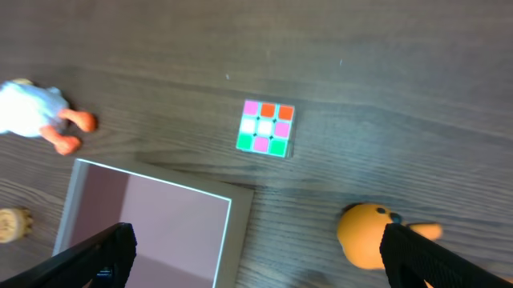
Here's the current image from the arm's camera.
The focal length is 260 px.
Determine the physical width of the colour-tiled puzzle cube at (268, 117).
5.7 centimetres
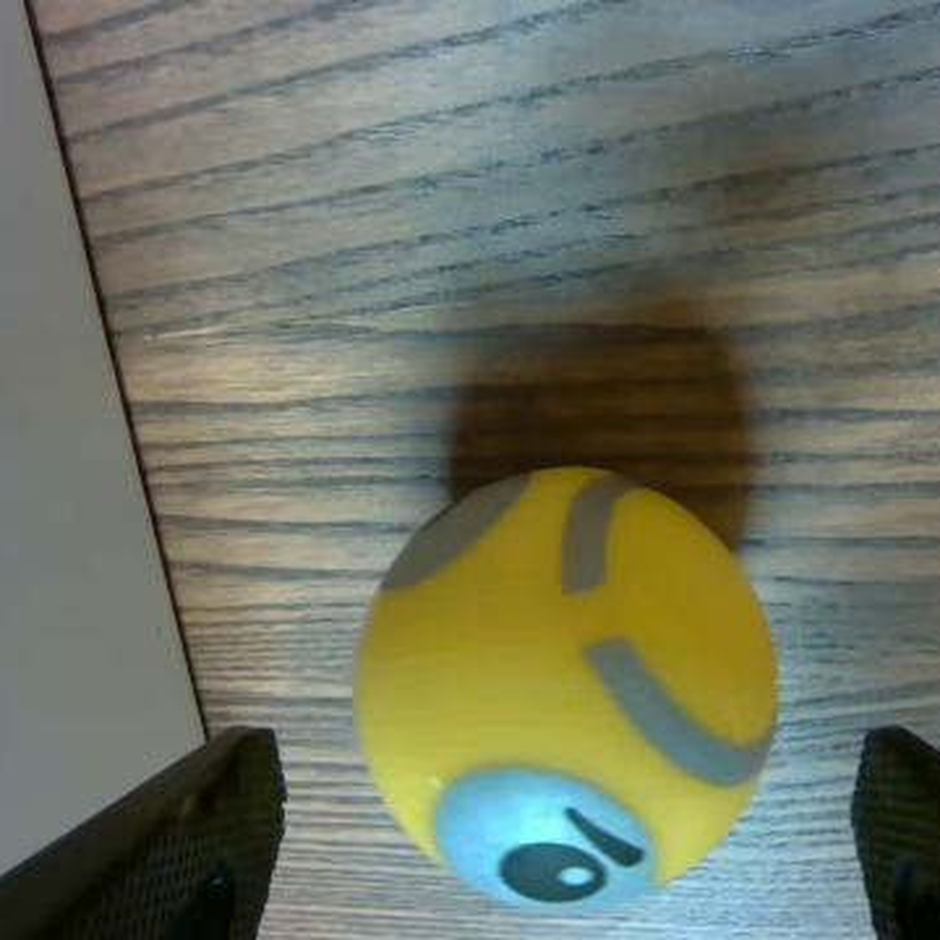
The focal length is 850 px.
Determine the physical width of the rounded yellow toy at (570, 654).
5.2 centimetres
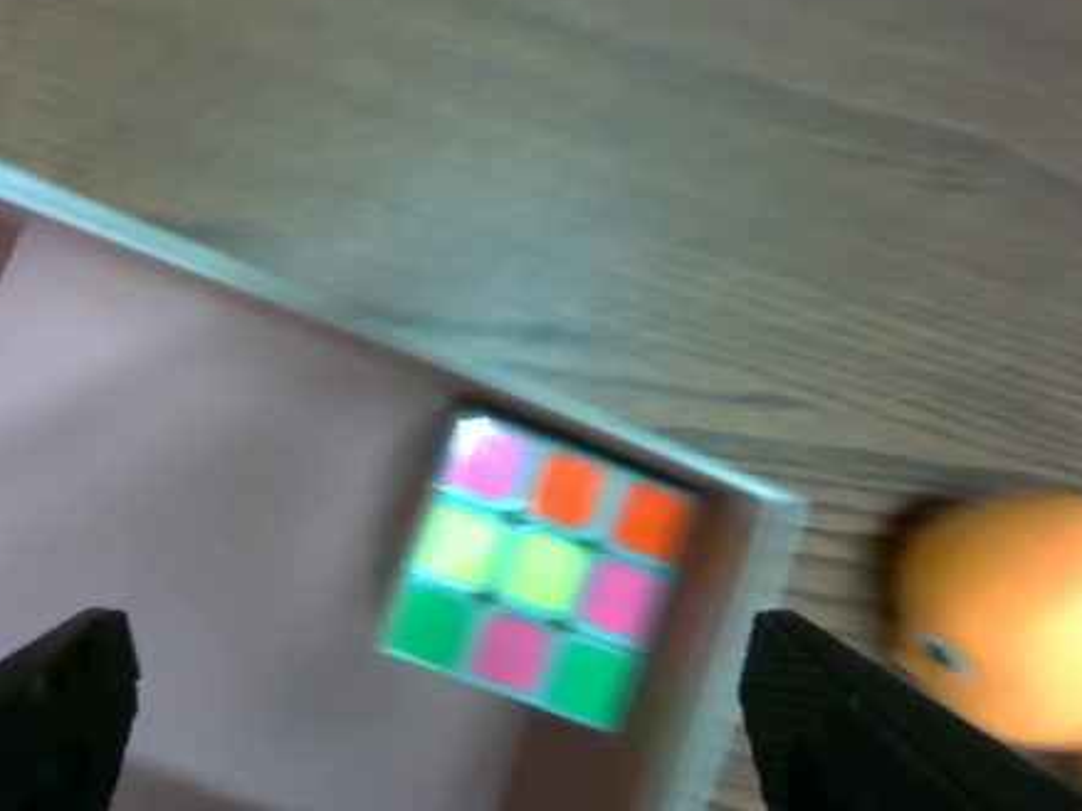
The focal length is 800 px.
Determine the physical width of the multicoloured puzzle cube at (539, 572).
5.8 centimetres
